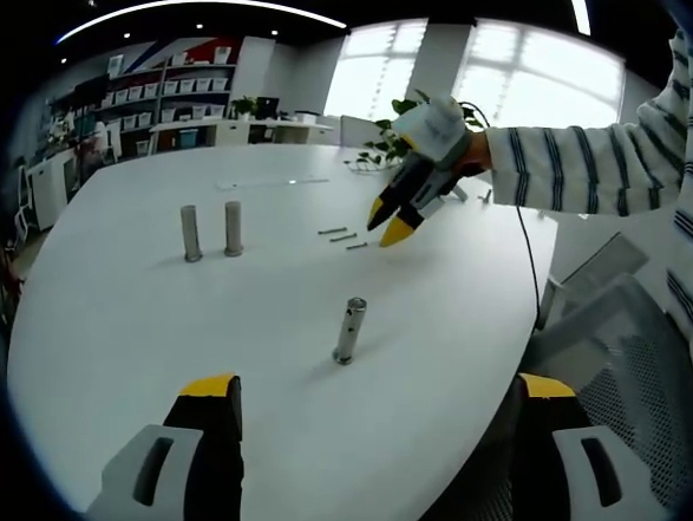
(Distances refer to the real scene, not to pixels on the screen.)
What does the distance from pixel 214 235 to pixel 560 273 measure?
2487mm

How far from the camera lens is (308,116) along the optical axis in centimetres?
335.9

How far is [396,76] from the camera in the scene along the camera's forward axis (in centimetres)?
263.0

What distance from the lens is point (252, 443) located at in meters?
0.123

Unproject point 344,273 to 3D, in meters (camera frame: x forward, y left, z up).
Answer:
(0.305, 0.003, -0.016)

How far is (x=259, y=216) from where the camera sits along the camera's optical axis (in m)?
0.392

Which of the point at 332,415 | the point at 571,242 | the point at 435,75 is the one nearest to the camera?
the point at 332,415

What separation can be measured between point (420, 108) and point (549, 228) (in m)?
1.234

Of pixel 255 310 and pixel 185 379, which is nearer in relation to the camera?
pixel 185 379

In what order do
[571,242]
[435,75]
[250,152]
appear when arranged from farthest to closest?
[435,75] → [571,242] → [250,152]

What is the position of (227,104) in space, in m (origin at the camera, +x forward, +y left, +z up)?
(3.801, 2.416, 3.046)

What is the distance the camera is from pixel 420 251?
398 mm

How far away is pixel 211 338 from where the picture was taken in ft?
0.613

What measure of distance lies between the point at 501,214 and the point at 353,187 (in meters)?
0.629

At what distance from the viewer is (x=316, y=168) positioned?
0.745 m

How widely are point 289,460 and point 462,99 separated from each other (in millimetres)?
2920

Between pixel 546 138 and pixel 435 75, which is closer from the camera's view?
pixel 546 138

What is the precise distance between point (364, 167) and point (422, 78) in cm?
237.2

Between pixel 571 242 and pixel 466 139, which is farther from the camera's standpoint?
pixel 571 242

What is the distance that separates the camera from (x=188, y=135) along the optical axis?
353.4 centimetres

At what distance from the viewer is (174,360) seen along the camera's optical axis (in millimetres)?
157

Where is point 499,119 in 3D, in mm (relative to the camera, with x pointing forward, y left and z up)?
(1804, -1440, 1398)

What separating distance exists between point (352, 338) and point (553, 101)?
265.2cm
